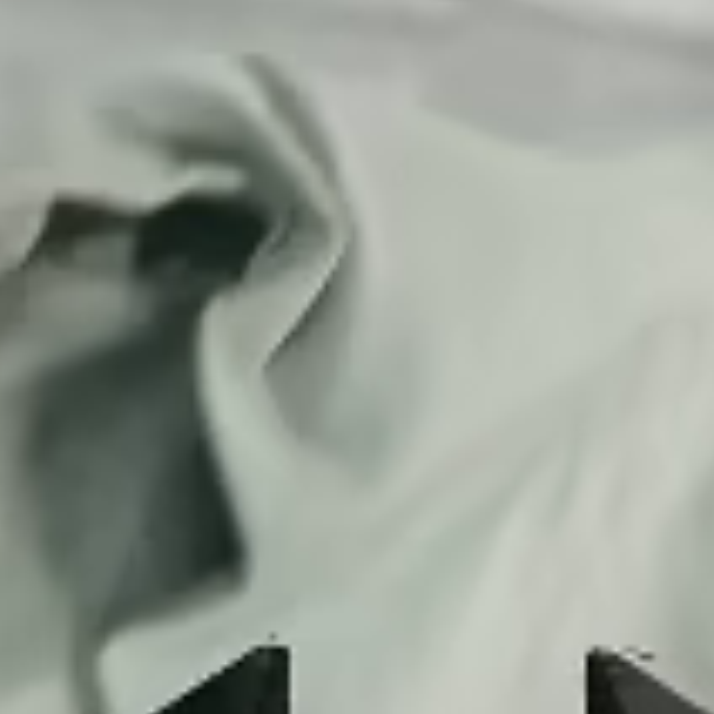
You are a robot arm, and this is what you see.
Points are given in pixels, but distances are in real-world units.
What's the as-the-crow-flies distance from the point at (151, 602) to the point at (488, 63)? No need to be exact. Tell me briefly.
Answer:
It comes to 4 in.
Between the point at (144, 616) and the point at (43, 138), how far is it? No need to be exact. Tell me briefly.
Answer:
I'd say 3 in.
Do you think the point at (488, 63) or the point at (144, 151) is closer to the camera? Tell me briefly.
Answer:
The point at (144, 151) sits closer.
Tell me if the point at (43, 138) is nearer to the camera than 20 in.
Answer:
yes
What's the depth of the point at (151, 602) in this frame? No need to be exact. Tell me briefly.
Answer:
Roughly 10 in.
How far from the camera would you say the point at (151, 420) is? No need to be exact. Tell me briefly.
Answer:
Roughly 9 in.
